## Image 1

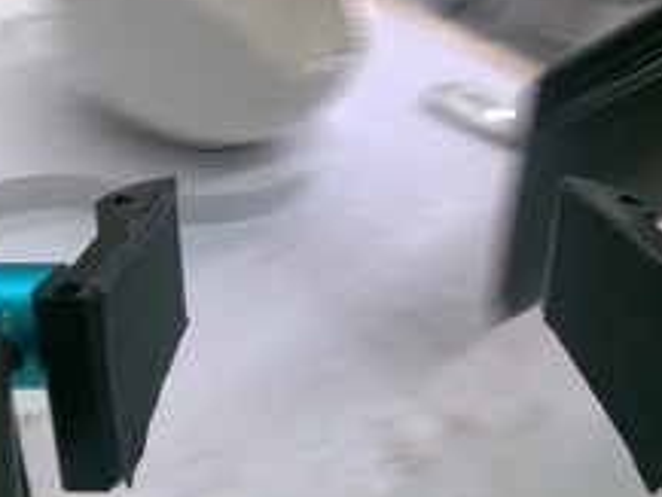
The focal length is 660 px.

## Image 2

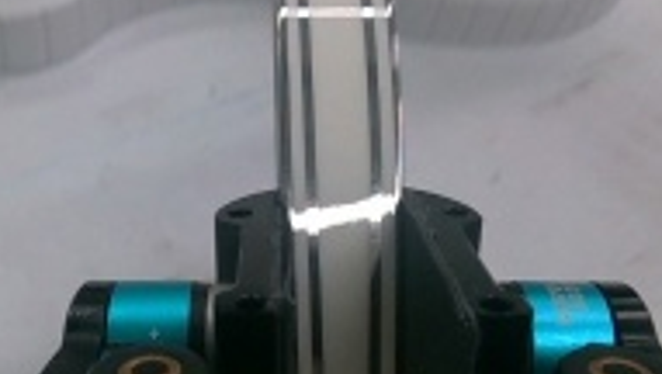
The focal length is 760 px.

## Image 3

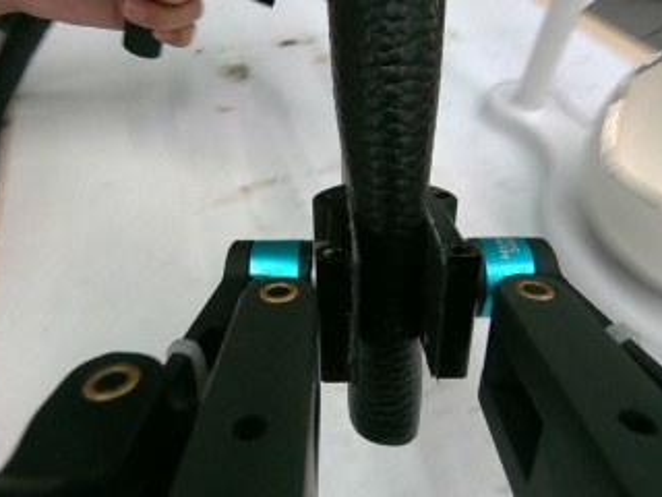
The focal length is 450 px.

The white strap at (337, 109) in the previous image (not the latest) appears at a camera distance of 0.11 m.
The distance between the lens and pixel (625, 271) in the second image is 0.18 m.
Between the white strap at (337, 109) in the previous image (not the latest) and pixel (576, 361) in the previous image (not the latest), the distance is 0.05 m.
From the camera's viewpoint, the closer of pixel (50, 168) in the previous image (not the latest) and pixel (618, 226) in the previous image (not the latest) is pixel (50, 168) in the previous image (not the latest).
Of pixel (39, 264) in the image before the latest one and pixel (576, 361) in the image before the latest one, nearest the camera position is pixel (576, 361) in the image before the latest one.
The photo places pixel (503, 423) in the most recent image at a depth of 0.07 m.
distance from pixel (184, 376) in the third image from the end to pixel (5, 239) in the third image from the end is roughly 0.08 m
